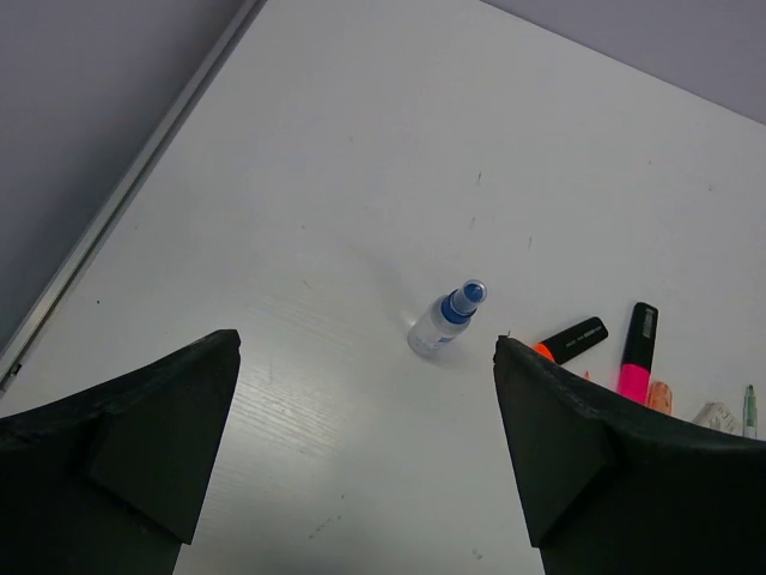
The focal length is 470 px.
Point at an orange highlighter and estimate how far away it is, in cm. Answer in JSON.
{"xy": [576, 340], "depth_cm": 44.0}
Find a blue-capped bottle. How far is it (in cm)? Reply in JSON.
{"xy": [448, 316], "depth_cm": 33.7}
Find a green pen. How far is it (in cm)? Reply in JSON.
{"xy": [751, 413], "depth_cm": 46.2}
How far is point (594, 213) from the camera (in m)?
0.513
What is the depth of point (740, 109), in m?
0.613
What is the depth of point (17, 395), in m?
0.354
